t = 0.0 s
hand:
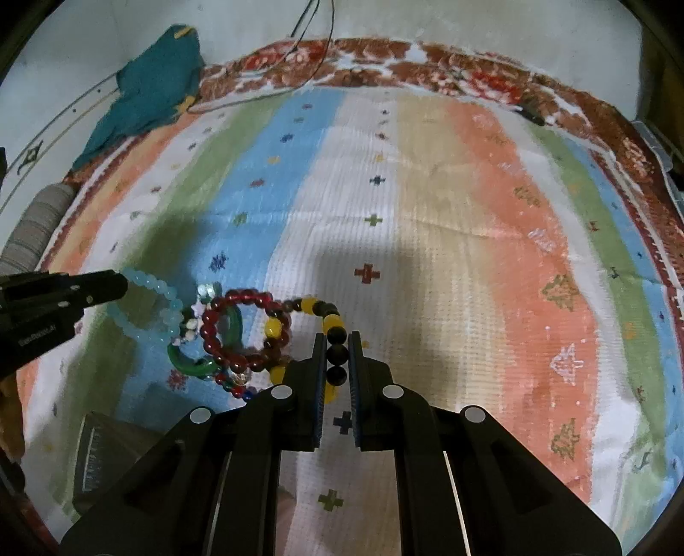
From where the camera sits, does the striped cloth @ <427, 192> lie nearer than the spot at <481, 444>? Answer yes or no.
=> no
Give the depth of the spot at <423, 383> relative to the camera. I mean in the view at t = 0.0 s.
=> roughly 16.5 cm
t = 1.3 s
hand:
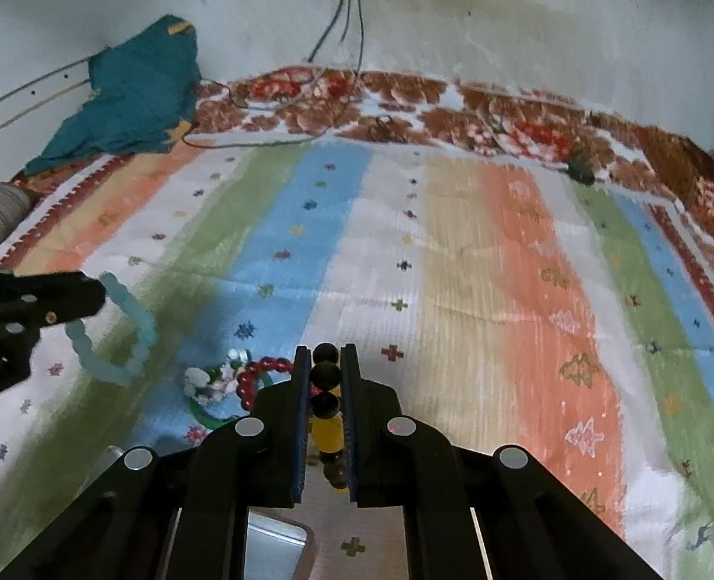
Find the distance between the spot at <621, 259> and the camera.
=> roughly 43.6 cm
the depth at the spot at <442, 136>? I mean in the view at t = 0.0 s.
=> roughly 33.4 cm
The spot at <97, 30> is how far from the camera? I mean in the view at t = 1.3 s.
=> roughly 76.2 cm
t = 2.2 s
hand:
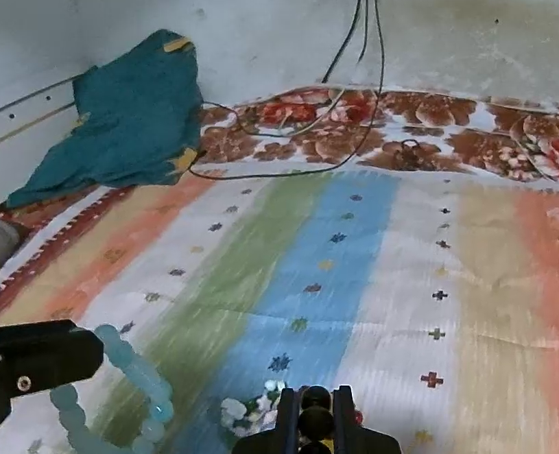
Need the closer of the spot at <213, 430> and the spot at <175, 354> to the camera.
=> the spot at <213, 430>
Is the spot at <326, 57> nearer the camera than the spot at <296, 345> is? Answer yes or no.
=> no
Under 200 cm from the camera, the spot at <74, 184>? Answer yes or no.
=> yes
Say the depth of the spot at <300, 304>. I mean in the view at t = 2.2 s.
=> roughly 45.9 cm
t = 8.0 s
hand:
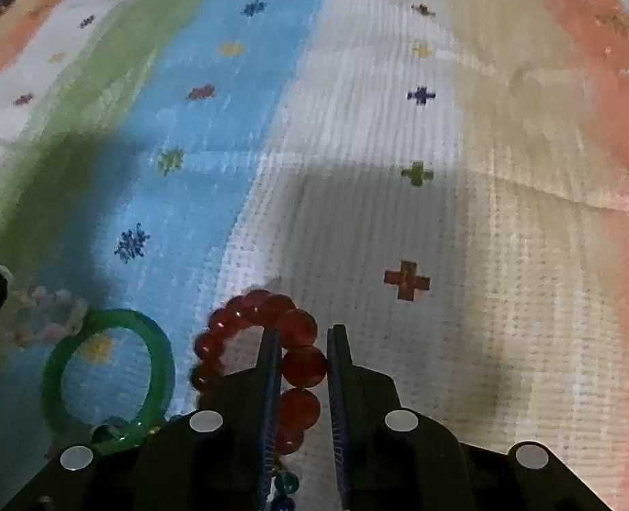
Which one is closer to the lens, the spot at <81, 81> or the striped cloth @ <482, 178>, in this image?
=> the striped cloth @ <482, 178>
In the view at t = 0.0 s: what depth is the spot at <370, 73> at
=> roughly 49.7 cm
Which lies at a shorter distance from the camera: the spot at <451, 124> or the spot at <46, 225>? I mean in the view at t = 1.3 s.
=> the spot at <46, 225>
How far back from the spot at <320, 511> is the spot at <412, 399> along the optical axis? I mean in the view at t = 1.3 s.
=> roughly 6.8 cm
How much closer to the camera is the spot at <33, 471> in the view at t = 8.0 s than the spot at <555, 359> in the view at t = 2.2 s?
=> 16.6 cm
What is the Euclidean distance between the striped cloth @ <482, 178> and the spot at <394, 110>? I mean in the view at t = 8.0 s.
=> roughly 6.6 cm
